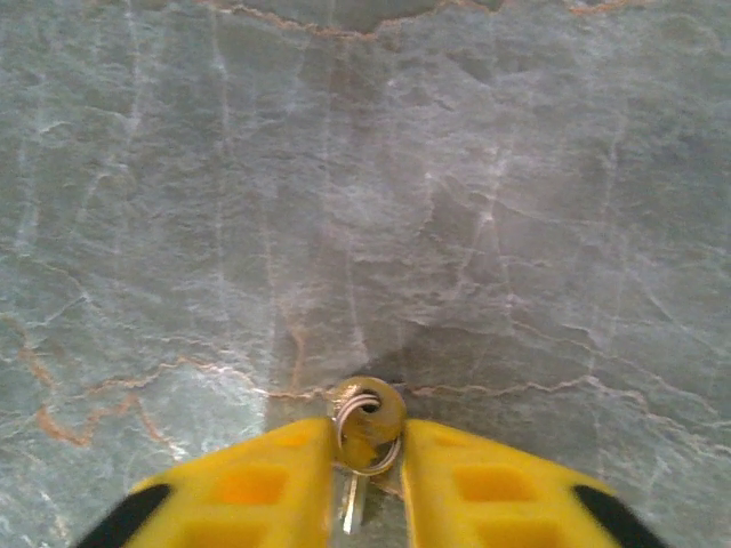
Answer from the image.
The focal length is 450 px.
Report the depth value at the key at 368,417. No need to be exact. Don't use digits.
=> ninety-one millimetres
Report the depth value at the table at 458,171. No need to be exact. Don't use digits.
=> ninety-one millimetres
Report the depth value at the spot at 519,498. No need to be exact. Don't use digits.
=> sixty-five millimetres
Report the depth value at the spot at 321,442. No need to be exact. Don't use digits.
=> seventy-eight millimetres
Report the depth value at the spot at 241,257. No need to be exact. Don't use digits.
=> ninety-five millimetres
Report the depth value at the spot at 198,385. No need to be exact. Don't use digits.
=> ninety-six millimetres
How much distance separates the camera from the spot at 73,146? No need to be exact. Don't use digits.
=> ninety-seven millimetres
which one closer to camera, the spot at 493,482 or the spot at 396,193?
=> the spot at 493,482
